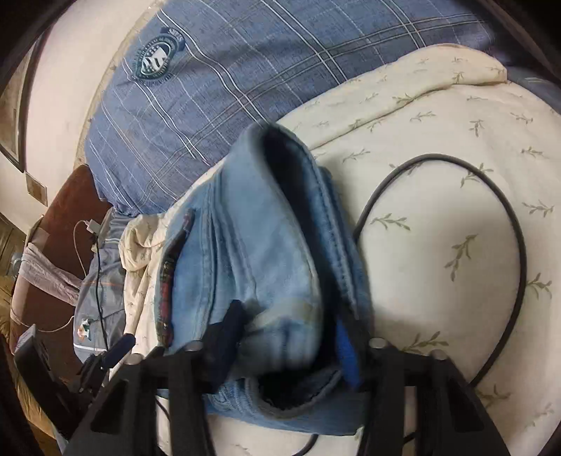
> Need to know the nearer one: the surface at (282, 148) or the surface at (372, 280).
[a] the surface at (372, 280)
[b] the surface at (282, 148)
[a] the surface at (372, 280)
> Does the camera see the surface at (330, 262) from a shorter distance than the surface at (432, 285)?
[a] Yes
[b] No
[b] No
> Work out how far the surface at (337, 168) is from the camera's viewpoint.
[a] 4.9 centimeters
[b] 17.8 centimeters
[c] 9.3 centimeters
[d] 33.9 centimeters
[b] 17.8 centimeters
